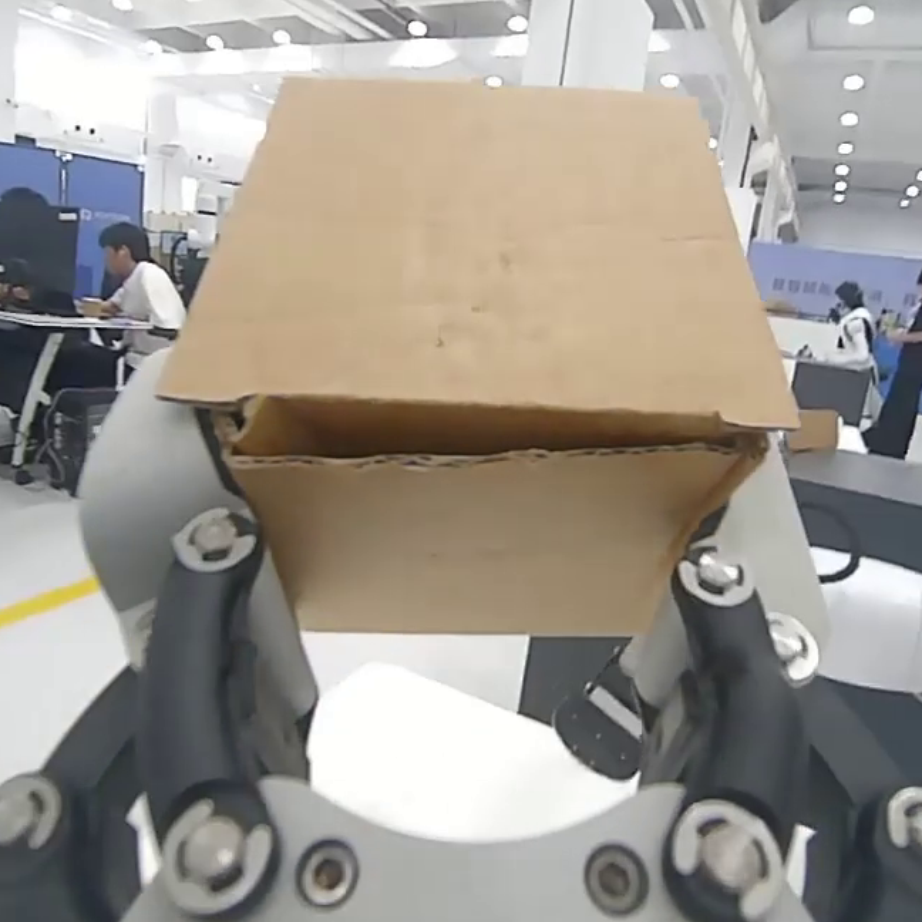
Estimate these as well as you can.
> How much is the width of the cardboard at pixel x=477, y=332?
About 3.3 in.
